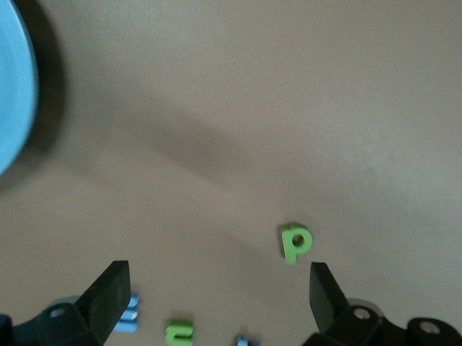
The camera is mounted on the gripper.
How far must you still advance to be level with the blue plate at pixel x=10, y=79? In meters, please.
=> roughly 0.071m
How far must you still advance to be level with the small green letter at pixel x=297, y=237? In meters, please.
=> roughly 0.097m
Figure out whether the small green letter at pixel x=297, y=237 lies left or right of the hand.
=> right
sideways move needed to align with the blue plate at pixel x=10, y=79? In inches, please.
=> left by 6.3in
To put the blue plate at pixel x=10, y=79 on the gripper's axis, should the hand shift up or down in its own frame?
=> up
